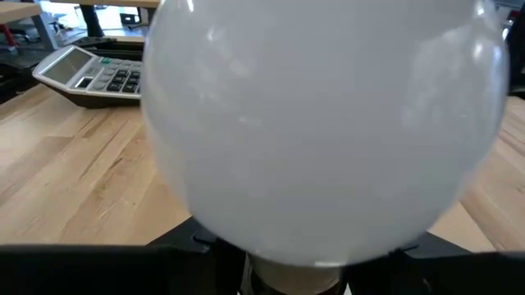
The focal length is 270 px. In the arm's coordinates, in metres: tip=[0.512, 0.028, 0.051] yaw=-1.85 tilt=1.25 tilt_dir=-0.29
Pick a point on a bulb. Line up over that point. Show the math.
Bulb: at (323, 110)
Going straight down, the gripper lands at: (282, 257)
Error right in the picture ≈ -0.001 m
Error up in the picture ≈ -0.034 m (measured parallel to the ground, though from here the point appears above the landing spot)
Picture right, in the arm's axes = (cos(yaw), sin(yaw)) = (cos(-1.85), sin(-1.85)) = (-0.276, -0.961)
Picture up, in the arm's axes = (-sin(yaw), cos(yaw)) = (0.961, -0.276)
Move = error right × picture right + error up × picture up = -0.001 × (-0.276, -0.961) + (-0.034) × (0.961, -0.276) = (-0.032, 0.010) m
Goal = tip + move = (0.512, 0.028) + (-0.032, 0.010) = (0.480, 0.038) m
Distance to move = √((-0.032)² + 0.010²) = 0.034 m
Lined up before the move (within 0.02 m)? 0.034 ≥ 0.02, so no
